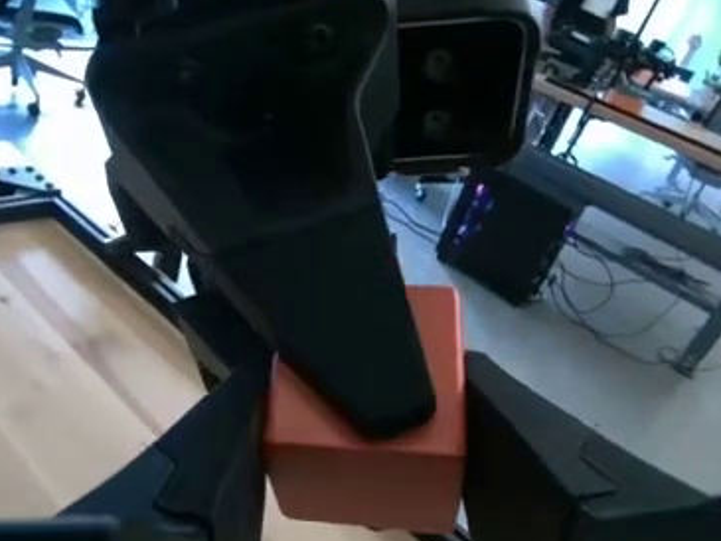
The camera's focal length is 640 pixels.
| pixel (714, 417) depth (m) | 2.88 |
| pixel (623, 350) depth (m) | 3.11 |
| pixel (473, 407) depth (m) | 0.09 |
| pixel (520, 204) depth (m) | 3.06 |
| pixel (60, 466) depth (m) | 0.41 |
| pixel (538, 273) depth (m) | 3.11 |
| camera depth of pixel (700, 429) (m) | 2.74 |
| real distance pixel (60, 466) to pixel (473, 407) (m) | 0.40 |
